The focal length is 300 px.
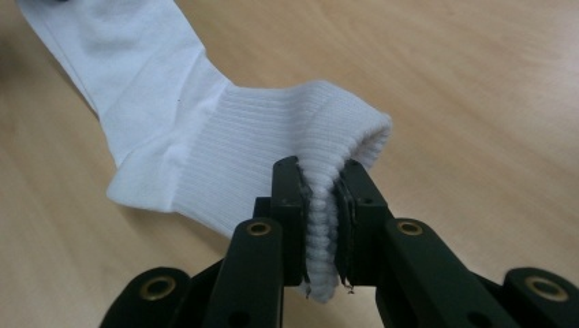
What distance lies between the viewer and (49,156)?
0.202 meters

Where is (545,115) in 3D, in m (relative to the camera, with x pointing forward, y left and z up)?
(0.174, -0.152, 0.028)

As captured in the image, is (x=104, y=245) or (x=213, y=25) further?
(x=213, y=25)

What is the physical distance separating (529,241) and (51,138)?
300 mm

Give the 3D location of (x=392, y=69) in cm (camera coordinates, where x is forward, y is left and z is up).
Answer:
(20.2, -7.1, 6.5)

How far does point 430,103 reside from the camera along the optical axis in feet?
0.613

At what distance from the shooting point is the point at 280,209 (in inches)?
2.96

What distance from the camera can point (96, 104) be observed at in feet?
0.649

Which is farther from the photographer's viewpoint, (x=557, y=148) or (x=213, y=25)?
(x=213, y=25)

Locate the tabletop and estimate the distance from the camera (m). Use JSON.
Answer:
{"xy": [479, 89], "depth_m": 0.187}

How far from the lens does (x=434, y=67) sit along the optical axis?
199 millimetres

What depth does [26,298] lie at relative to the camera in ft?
0.528

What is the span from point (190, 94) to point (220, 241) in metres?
0.090

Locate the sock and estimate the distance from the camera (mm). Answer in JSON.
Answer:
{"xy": [226, 152], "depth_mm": 159}

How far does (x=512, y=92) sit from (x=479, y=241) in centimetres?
10.1

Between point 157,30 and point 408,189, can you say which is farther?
point 157,30

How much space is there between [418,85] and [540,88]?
72 mm

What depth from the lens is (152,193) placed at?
15.7cm

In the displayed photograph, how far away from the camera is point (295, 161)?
109 mm
